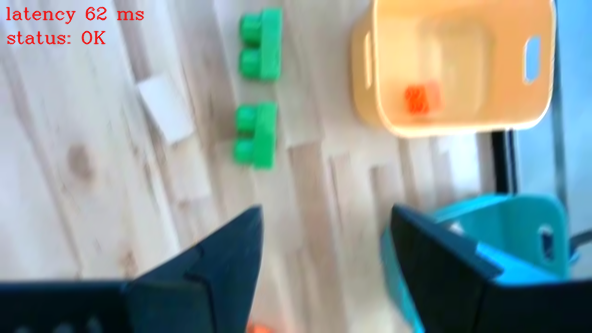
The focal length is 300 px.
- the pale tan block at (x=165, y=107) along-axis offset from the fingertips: 187 millimetres
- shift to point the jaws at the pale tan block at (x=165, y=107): left by 139 millimetres, up by 10 millimetres
